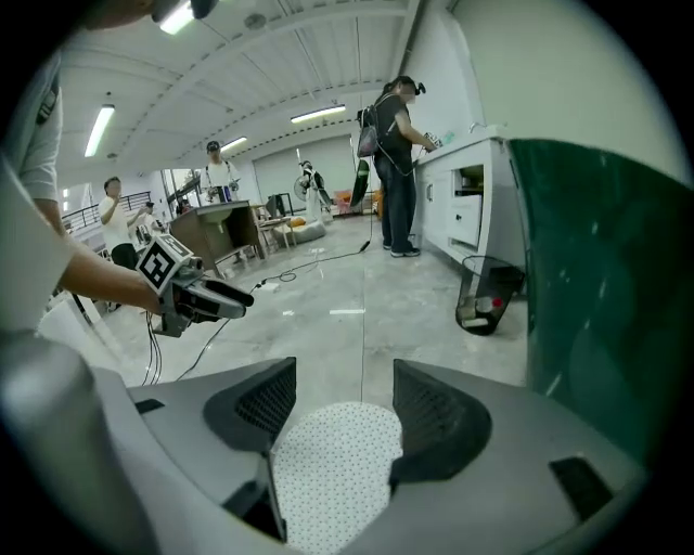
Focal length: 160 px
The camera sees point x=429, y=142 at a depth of 982 mm.
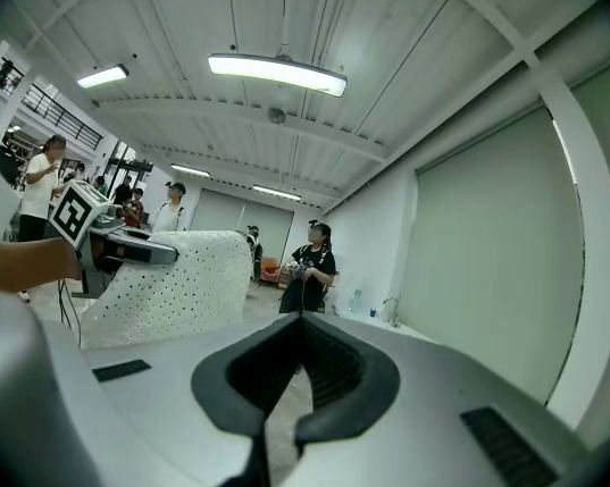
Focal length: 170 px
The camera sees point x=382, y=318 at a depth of 1594 mm.
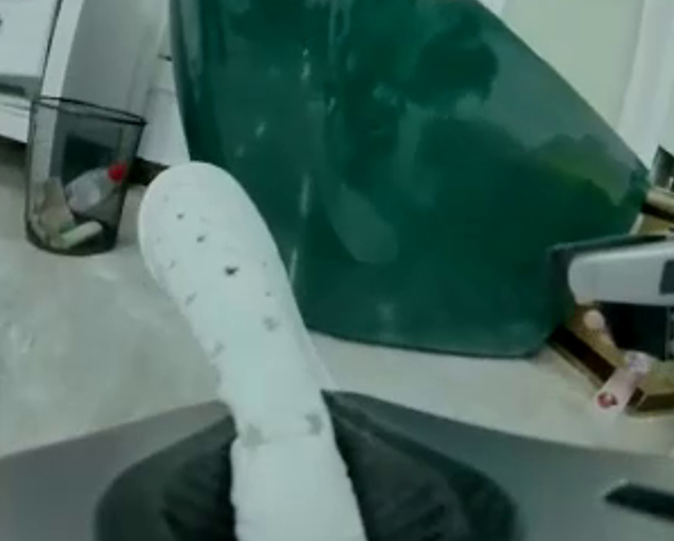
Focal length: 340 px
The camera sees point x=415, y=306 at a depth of 610 mm.
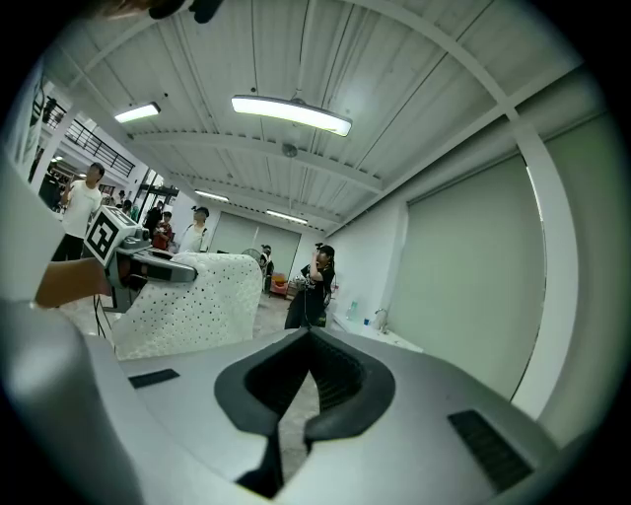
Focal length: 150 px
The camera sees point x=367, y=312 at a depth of 1973 mm.
